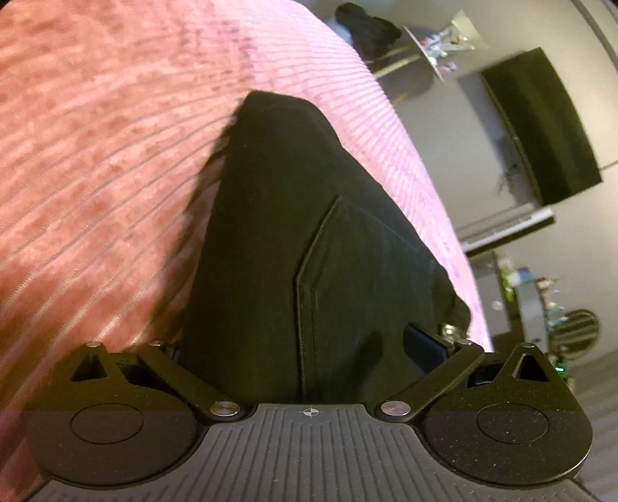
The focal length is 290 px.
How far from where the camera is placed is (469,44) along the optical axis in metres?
1.260

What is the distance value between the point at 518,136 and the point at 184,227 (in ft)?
6.861

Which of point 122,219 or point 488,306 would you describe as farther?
point 488,306

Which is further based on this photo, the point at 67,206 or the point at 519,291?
the point at 519,291

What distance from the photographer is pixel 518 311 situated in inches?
56.68

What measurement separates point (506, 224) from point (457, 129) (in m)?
0.731

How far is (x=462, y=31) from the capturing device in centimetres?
121.3

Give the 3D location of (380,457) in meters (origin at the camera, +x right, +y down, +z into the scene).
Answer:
(0.014, 0.039, 0.046)

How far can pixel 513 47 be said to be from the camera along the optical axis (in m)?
1.214

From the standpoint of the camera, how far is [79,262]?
92 mm

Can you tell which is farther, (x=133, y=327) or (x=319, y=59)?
(x=319, y=59)

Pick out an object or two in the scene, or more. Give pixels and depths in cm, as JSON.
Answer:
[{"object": "pink ribbed bedcover", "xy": [97, 155], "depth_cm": 10.8}, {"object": "dark wall screen", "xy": [541, 128], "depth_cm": 133.3}, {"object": "small side table", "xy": [423, 53], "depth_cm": 129.7}, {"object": "black pants", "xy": [270, 216], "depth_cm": 13.4}]

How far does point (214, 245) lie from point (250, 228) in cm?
1.7

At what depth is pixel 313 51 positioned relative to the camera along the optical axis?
379 millimetres

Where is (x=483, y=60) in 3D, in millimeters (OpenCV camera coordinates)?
(1177, -1334, 1385)

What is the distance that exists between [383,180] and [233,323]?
13.25 inches

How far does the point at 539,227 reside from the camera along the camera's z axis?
1405mm

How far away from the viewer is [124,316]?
103mm
